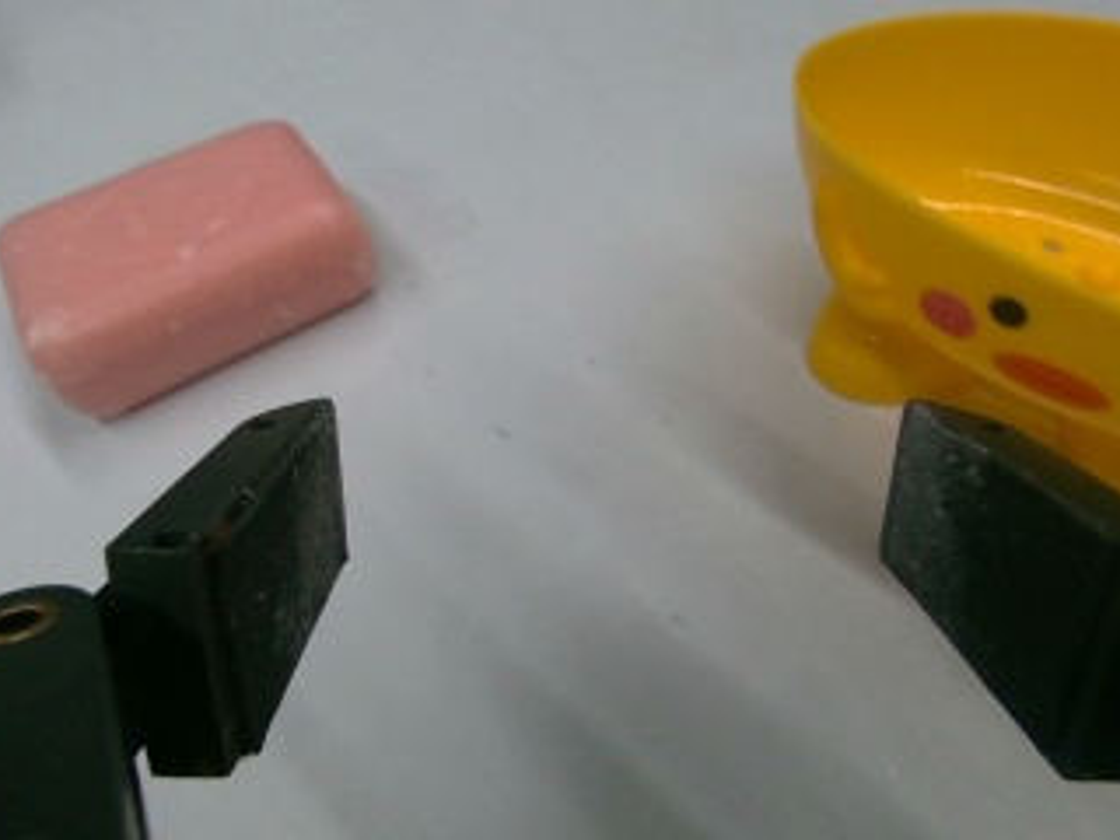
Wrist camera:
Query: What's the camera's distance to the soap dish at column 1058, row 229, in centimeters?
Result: 15.5cm
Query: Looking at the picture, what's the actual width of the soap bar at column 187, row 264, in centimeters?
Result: 7.3cm
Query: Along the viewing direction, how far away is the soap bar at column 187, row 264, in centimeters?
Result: 16.4cm
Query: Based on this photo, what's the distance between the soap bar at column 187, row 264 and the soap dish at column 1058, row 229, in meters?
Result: 0.183m
